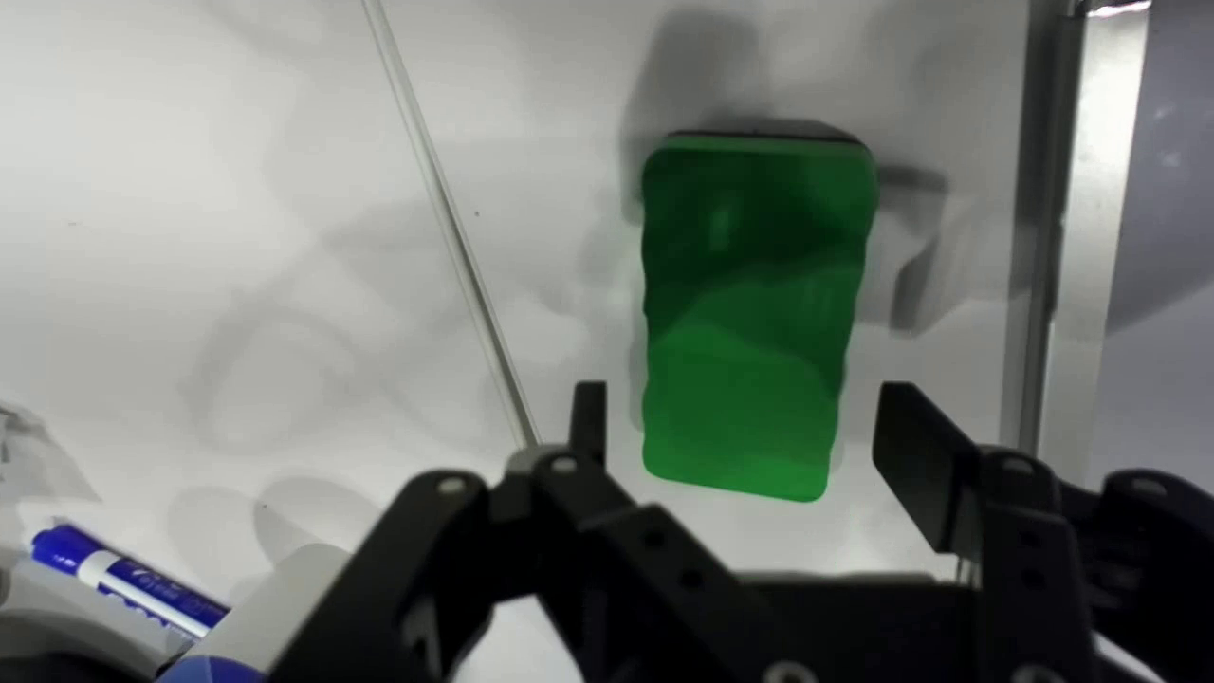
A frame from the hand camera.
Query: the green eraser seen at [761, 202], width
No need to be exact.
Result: Around 6 centimetres, I'd say.
